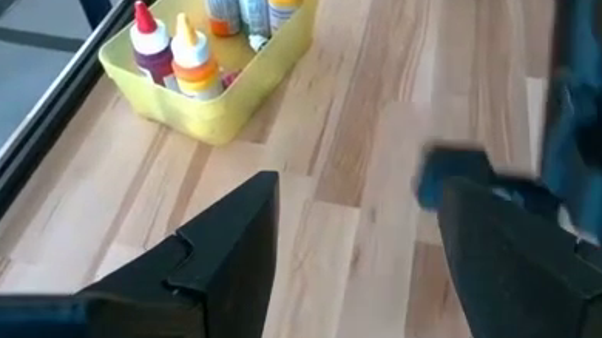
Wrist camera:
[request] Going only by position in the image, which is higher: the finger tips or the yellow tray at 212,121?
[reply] the yellow tray at 212,121
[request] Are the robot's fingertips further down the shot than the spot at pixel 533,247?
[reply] no
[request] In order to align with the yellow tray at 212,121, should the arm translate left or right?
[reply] left
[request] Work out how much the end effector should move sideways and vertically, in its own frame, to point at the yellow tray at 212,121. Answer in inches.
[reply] left by 4.0; down by 3.5
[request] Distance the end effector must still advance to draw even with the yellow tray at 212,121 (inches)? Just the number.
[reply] 11.2
